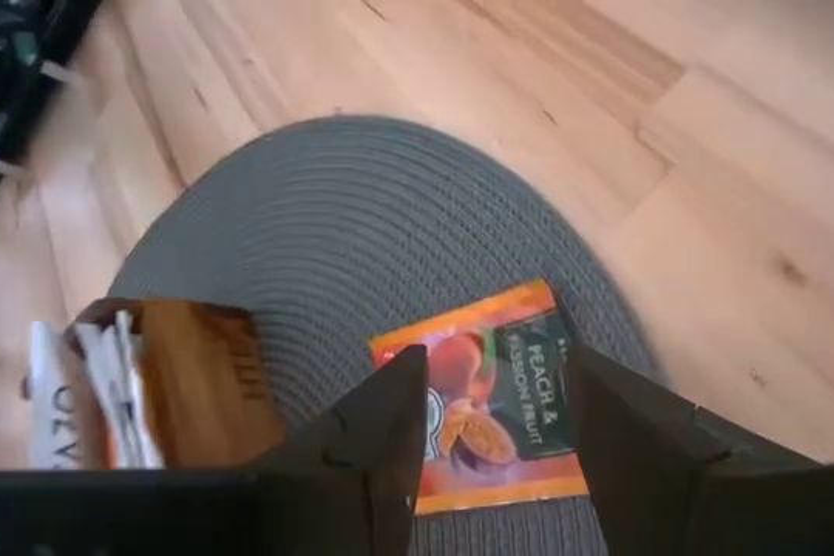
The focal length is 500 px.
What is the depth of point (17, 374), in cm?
37.4
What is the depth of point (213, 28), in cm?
30.8
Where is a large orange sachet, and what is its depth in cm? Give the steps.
Location: (501, 461)
Endpoints: (459, 309), (515, 500)
Span in the image = √((515 - 459)² + (500 - 309)²) = 199 px
True span ≈ 6.4 cm
Depth = focal length × true span / span in the image = 500 × 6.4 / 199 = 16.1 cm
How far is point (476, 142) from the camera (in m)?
0.19
